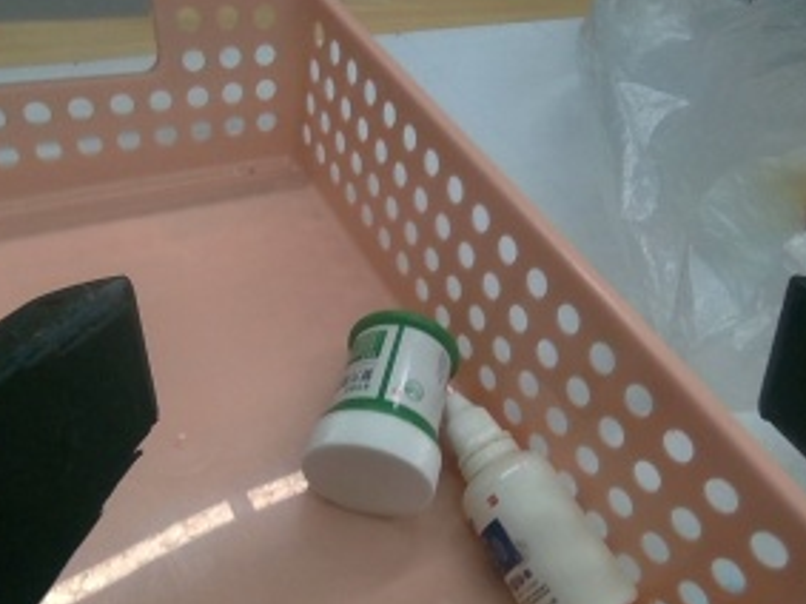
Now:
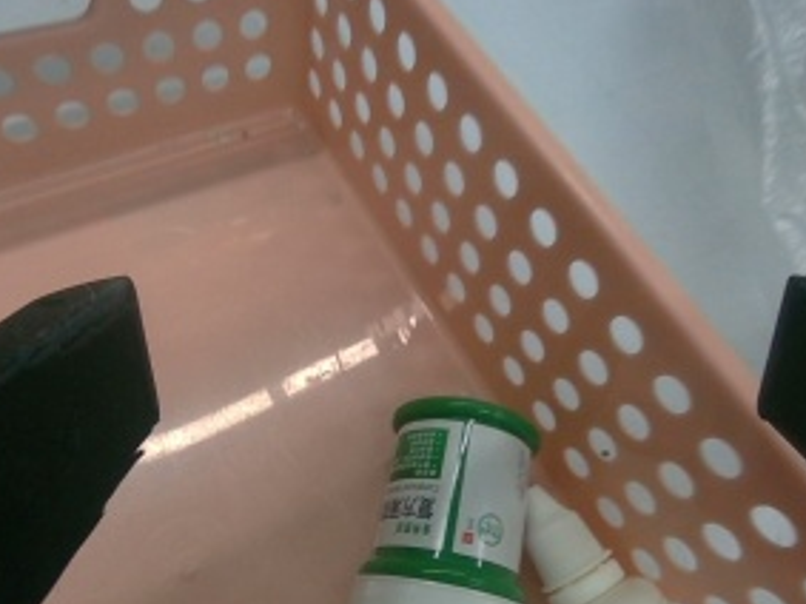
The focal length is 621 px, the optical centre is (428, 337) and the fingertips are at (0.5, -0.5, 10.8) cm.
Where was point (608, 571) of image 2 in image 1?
[506, 442]
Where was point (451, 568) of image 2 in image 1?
[382, 406]
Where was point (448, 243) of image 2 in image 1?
[397, 228]
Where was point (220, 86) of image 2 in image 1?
[235, 133]
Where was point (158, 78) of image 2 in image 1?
[188, 123]
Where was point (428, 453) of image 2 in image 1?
[372, 345]
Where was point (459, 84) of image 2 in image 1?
[404, 107]
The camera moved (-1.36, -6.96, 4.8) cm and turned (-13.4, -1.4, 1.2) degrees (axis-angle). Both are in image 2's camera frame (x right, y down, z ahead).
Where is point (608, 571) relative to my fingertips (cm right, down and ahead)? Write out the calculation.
Match in image 1: (506, 442)
Lens distortion: small
Corrected for the turn = (506, 442) rotated by (13.4, 1.4, -1.2) degrees = (521, 294)
Parallax in y = 294 - 571 = -277 px
Pixels from centre = 294 - 337 = -43 px
Depth = (focal length * move down - pixels from centre * move ahead) / parallax = (621 * (-6.96) - (-43) * 4.8) / (-277) = (-4322.16 - (-206.4)) / (-277) = -4115.76 / (-277) = 14.9 cm
Right of the camera = (x - centre x) * depth / focal length = (608 - 428) * 14.9 / 621 = 4.3 cm
Down from the camera = (y - centre y) * depth / focal length = (571 - 337) * 14.9 / 621 = 5.6 cm
From the fingertips = (right, down, depth) - fingertips = (4.3, 5.6, 14.9) - (0.5, -0.5, 10.8) = (3.8, 6.1, 4.1) cm
Between the fingers? no
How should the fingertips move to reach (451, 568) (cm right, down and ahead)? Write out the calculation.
Match in image 1: (382, 406)
Lens distortion: small
Corrected for the turn = (382, 406) rotated by (13.4, 1.4, -1.2) degrees = (397, 261)
Parallax in y = 261 - 568 = -307 px
Pixels from centre = 261 - 337 = -76 px
Depth = (focal length * move down - pixels from centre * move ahead) / parallax = (621 * (-6.96) - (-76) * 4.8) / (-307) = (-4322.16 - (-364.8)) / (-307) = -3957.36 / (-307) = 12.9 cm
Right of the camera = (x - centre x) * depth / focal length = (451 - 428) * 12.9 / 621 = 0.5 cm
Down from the camera = (y - centre y) * depth / focal length = (568 - 337) * 12.9 / 621 = 4.8 cm
From the fingertips = (right, down, depth) - fingertips = (0.5, 4.8, 12.9) - (0.5, -0.5, 10.8) = (0.0, 5.3, 2.1) cm
Between the fingers? no
